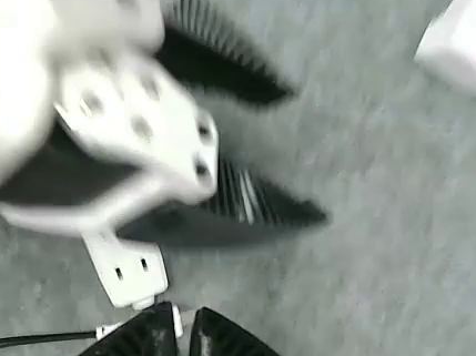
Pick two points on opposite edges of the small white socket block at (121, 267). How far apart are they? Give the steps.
Real span: about 3.2 cm
Edge pixels: (98, 278), (160, 252)
Span in pixels = sqrt((160 - 98)^2 + (278 - 252)^2) = 67 px
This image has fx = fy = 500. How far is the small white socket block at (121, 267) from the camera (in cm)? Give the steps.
Distance = focal length * real span / span in pixels = 500 * 3.2 / 67 = 23.9 cm
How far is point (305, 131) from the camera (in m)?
0.269
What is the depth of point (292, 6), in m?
0.257
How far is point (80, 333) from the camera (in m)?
0.251
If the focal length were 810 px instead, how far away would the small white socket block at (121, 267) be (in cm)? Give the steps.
Distance = focal length * real span / span in pixels = 810 * 3.2 / 67 = 38.7 cm
